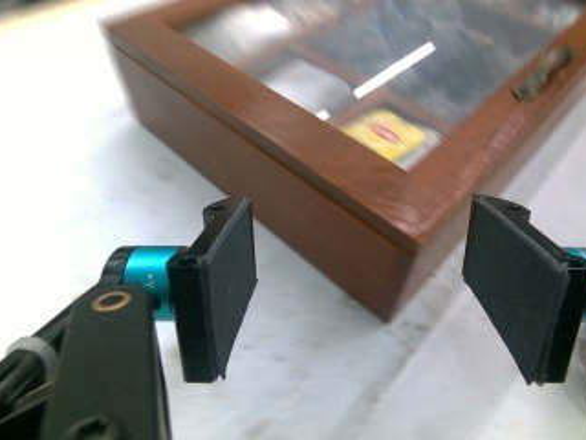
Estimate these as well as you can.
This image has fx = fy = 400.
> i need the depth for the metal latch at pixel (x=544, y=68)
I need it in cm.
About 17.8 centimeters
> From the camera, how far is point (x=447, y=138)? I need it in cm.
About 15.3 centimeters
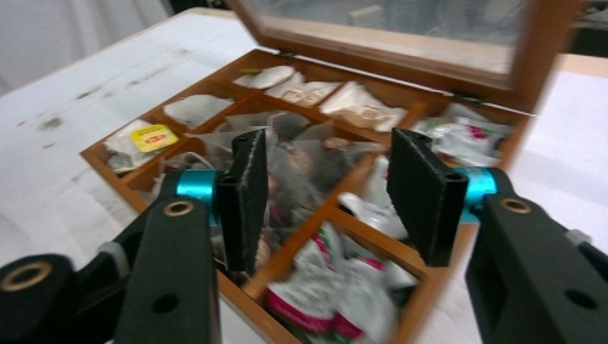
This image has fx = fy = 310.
> i need the depth for point (x=301, y=303)
I need it in cm.
About 13.6 centimeters
> From the camera, how far is the tea bags at pixel (x=316, y=162)? I need it in cm.
About 19.5 centimeters
